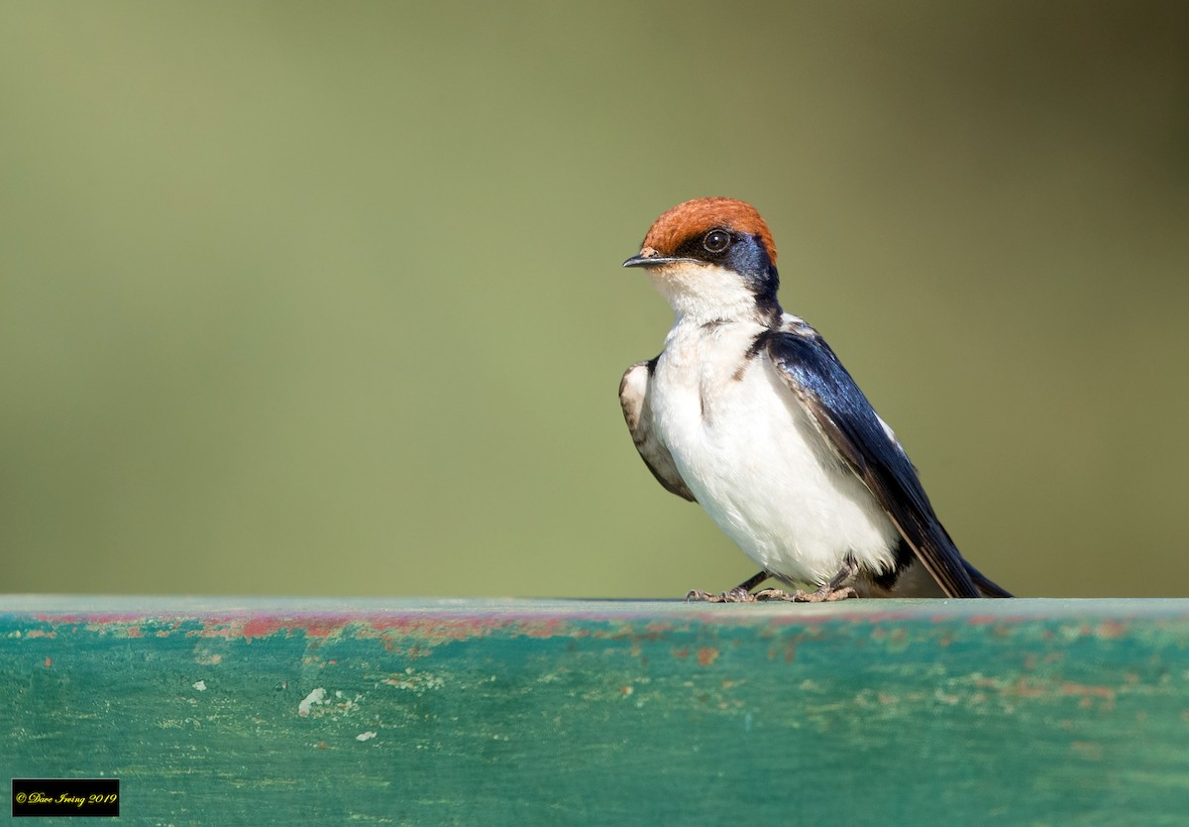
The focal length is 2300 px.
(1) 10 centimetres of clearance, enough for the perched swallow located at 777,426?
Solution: Yes
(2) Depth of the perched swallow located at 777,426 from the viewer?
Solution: Somewhere near 56.7 centimetres.
